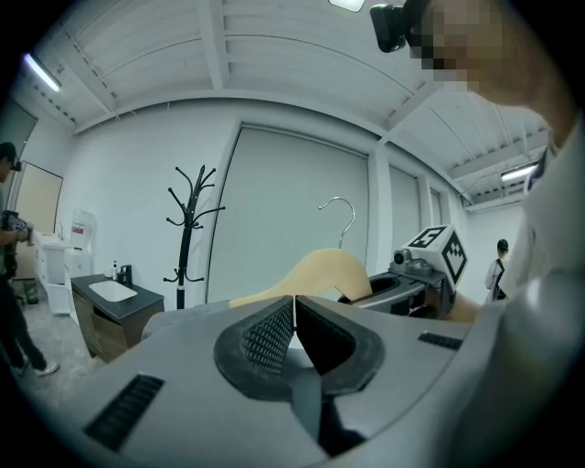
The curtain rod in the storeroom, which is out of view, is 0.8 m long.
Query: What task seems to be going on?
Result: Handling a clothes hanger with grippers
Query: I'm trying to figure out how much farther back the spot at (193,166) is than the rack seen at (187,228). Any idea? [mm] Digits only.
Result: 283
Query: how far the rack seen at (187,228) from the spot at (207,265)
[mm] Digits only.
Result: 520
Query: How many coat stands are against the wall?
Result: One
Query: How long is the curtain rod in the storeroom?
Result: The curtain rod in the storeroom is 0.8 m long.
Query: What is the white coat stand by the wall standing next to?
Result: The coat stand is black, not white, and it stands beside a large pale panel that looks like a covered window.
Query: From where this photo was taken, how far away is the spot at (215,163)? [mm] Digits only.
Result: 1025
